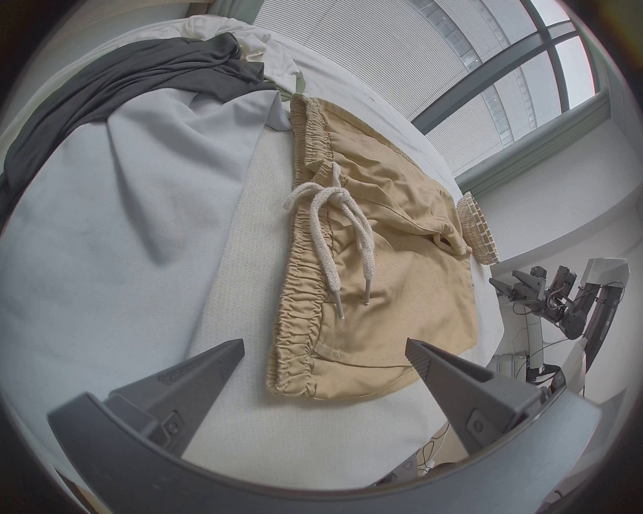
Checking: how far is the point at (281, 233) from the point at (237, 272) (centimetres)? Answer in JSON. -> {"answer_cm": 4.6}
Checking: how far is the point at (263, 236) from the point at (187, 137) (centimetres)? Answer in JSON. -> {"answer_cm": 9.6}
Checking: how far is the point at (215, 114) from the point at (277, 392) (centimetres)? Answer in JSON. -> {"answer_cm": 20.6}
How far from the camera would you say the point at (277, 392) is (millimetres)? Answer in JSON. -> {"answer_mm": 77}
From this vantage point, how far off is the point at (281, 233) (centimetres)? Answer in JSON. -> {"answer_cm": 13.6}
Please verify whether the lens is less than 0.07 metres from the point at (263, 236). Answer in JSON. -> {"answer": false}
